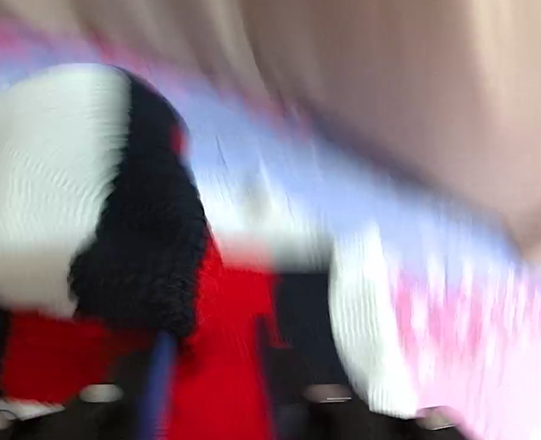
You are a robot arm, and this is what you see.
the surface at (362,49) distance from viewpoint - 37 cm.
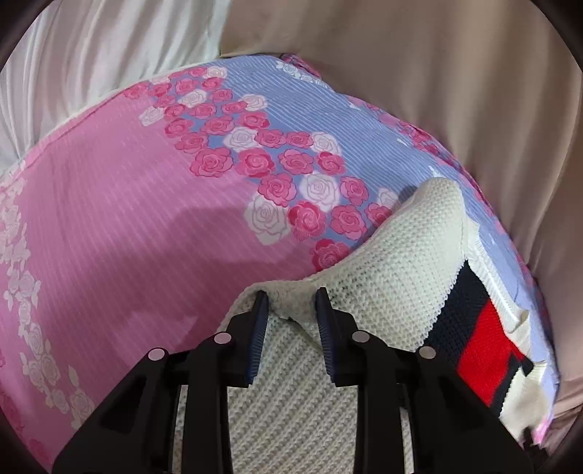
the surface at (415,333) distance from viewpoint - 12 cm.
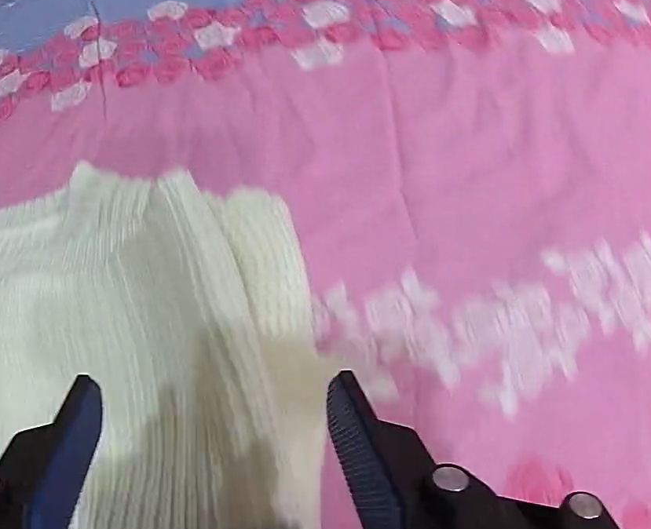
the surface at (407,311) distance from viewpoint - 23 cm.
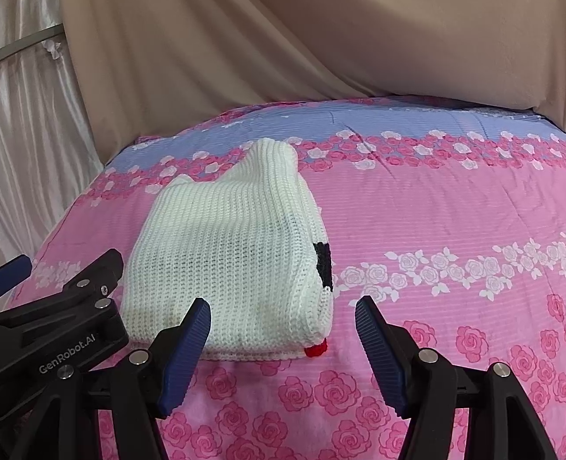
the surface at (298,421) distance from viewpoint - 19 cm.
